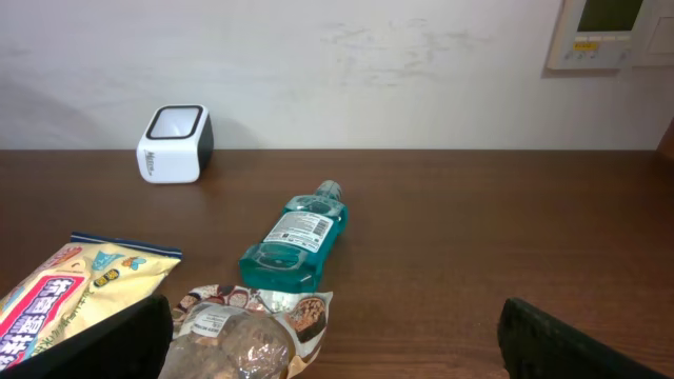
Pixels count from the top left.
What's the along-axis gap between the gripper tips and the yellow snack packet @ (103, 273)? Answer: 0.167m.
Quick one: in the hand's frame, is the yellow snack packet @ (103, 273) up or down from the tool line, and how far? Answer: Down 0.121m.
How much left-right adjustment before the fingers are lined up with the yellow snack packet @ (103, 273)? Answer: Left 0.204m.
